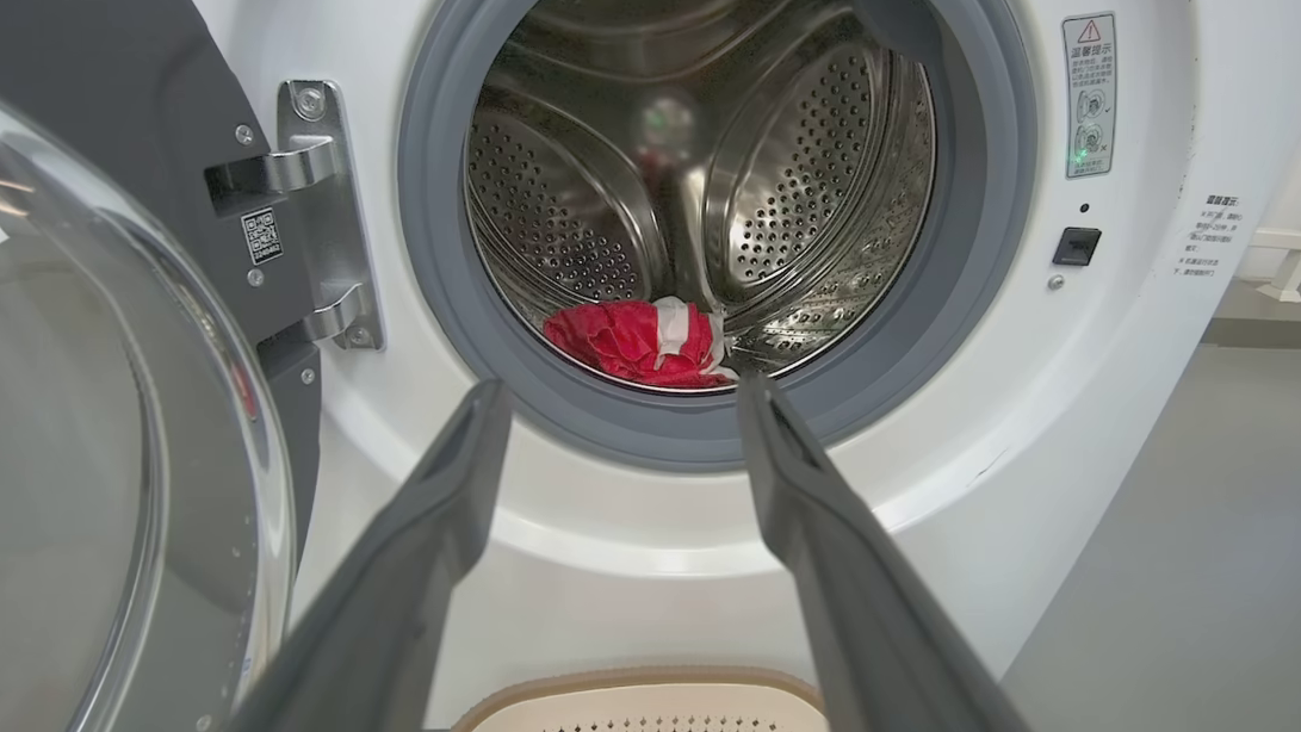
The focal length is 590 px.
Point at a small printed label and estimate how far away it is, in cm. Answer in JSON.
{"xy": [1089, 31], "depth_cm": 25.8}
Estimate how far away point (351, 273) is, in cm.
29.4
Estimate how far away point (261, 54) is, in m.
0.25
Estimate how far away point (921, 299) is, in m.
0.34
